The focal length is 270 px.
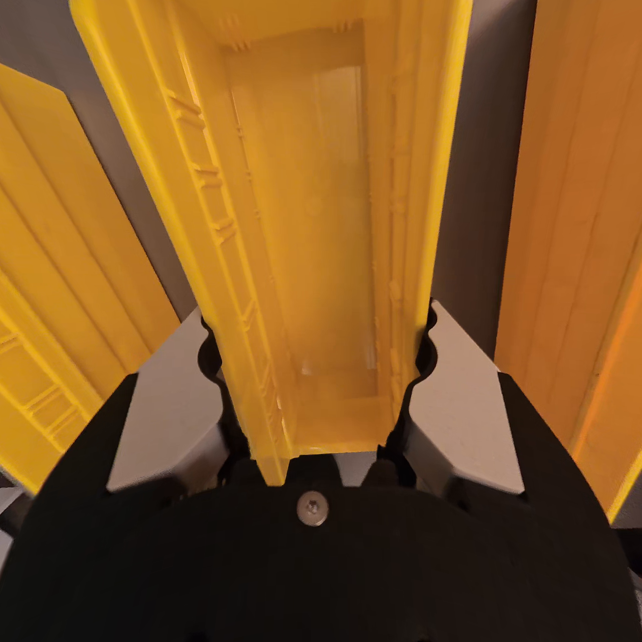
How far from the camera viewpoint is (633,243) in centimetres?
9.9

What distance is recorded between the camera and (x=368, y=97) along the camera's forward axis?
0.150 m

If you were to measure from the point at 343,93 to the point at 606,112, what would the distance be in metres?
0.119

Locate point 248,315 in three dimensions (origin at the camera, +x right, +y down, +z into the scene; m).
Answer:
(-0.041, -0.003, 0.151)

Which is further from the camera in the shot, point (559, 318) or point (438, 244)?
point (438, 244)

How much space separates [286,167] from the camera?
0.562ft

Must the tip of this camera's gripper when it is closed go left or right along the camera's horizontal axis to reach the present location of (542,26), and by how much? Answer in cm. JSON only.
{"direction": "right", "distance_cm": 10.9}

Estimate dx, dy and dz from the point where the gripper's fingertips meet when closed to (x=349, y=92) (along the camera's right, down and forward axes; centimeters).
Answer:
(1.6, -11.4, -0.1)

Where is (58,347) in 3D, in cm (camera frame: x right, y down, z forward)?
(-12.6, 1.3, 12.9)

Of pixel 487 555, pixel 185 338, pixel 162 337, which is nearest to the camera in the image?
pixel 487 555

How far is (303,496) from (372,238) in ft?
0.537

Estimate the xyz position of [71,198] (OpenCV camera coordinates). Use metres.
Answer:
(-0.140, -0.069, 0.151)

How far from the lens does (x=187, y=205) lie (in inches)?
4.08

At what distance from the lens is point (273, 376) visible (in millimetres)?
190

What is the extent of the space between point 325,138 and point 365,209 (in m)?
0.049

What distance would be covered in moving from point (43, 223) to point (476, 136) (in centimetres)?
24.2

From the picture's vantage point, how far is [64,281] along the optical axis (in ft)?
0.452

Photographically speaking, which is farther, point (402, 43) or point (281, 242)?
point (281, 242)

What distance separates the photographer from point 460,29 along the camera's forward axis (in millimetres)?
73

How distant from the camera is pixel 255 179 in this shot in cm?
17.4

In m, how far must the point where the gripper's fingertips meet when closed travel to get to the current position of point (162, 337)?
0.135

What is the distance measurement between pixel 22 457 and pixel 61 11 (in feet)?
0.901

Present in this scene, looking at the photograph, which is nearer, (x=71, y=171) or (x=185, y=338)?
(x=185, y=338)

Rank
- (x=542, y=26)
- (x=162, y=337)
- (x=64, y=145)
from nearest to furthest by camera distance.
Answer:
1. (x=542, y=26)
2. (x=64, y=145)
3. (x=162, y=337)

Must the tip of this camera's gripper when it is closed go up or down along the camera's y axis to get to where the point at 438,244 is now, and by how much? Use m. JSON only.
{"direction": "up", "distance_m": 0.041}

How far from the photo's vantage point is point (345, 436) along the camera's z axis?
22.5 cm

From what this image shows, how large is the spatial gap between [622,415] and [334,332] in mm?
166
